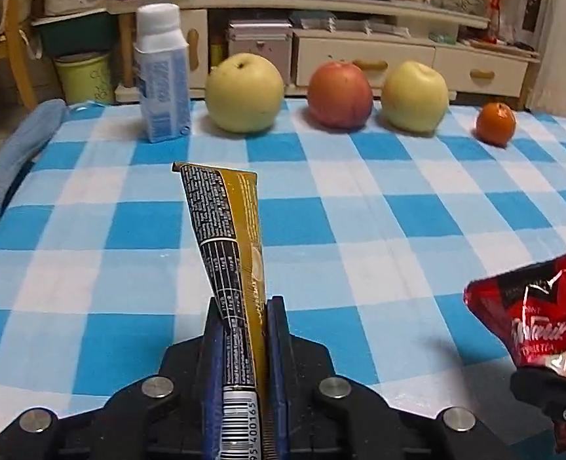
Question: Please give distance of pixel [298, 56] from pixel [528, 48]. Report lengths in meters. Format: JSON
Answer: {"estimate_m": 1.162}

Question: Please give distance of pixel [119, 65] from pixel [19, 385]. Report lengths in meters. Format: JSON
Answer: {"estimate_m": 1.409}

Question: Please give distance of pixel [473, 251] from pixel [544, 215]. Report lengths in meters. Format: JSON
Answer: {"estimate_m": 0.122}

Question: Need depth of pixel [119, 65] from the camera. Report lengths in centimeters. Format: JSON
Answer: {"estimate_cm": 131.3}

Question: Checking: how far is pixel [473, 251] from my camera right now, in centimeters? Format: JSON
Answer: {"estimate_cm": 29.3}

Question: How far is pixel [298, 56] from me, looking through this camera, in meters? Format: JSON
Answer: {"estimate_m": 1.316}

